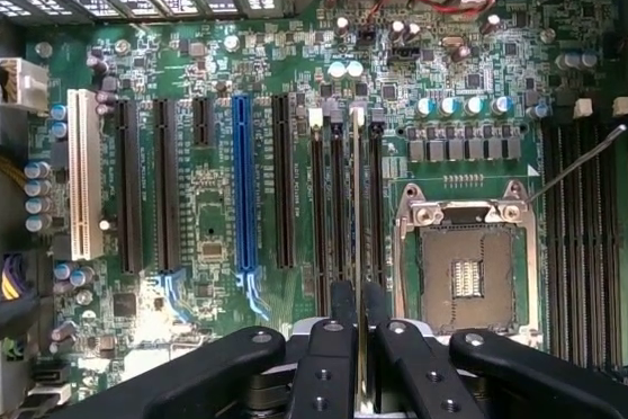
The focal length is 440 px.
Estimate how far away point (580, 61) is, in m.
0.235
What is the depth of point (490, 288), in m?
0.236
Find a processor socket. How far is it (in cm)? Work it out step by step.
Pixel: (467, 274)
Edge pixels: (392, 266), (536, 263)
Apparent size = √((536 - 392)² + (266 - 263)²) = 144 px
Real size ≈ 7.8 cm
Distance = focal length · real size / apparent size = 440 · 7.8 / 144 = 23.8 cm
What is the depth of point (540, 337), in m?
0.233
